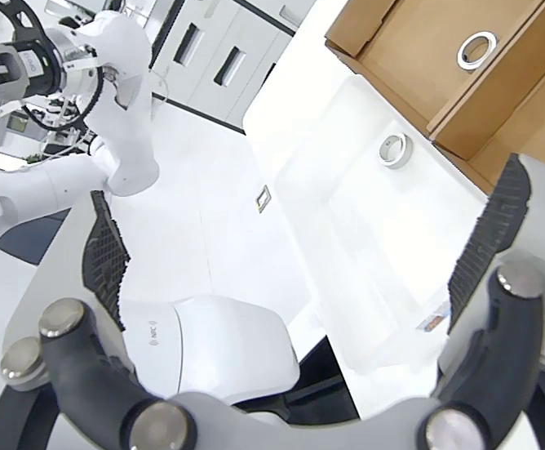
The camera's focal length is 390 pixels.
Pixel (317,207) is how far from the camera? Round it.
Answer:
0.64 metres
Next: depth of pixel (269,119) minus depth of pixel (89,254). Round it.
Answer:
0.76 metres
Roughly how much farther back than pixel (468,39) is pixel (247,173)? Round it.
Answer:
2.07 metres
Which is farther out, pixel (255,199) or pixel (297,163)?
Answer:
Pixel (255,199)
How much distance lies between pixel (255,199) and pixel (247,173), point to point? Round it.
Answer:
0.26 metres
